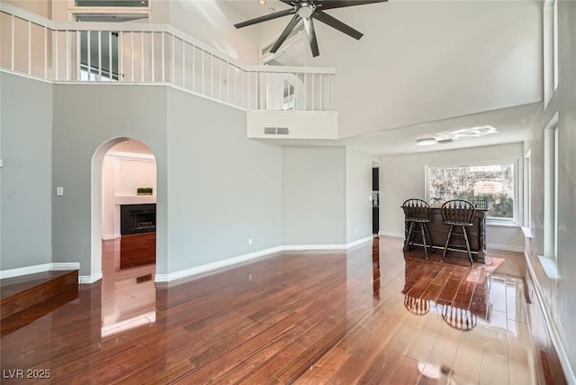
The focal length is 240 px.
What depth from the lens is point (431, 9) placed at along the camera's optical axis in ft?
10.7

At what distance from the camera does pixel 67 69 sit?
358 cm

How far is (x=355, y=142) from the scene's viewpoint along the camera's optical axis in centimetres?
496

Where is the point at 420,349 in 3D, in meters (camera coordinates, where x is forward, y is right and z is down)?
(1.98, 1.10, 1.30)

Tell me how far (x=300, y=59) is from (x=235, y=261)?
16.7 feet

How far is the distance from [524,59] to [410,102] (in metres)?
1.20

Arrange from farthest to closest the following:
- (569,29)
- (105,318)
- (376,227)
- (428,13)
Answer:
(376,227), (428,13), (105,318), (569,29)

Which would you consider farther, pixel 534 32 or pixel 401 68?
pixel 401 68

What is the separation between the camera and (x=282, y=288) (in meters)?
3.24

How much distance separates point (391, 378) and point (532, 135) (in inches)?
161

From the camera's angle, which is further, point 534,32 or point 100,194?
point 100,194

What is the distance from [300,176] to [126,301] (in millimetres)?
3698

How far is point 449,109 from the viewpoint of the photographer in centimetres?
318

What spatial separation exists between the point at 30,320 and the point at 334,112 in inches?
195

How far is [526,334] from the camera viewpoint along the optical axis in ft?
7.11

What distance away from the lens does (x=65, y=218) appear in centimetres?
338

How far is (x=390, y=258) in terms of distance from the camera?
461 cm

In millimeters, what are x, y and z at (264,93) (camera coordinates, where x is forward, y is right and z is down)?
(4941, -496, -2057)

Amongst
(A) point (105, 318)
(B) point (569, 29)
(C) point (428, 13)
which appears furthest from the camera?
(C) point (428, 13)

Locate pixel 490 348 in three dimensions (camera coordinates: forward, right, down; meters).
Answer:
(1.99, 1.69, 1.30)

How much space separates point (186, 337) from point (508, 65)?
441 centimetres

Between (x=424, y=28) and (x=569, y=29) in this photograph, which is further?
(x=424, y=28)

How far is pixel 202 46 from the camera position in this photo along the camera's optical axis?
3957mm
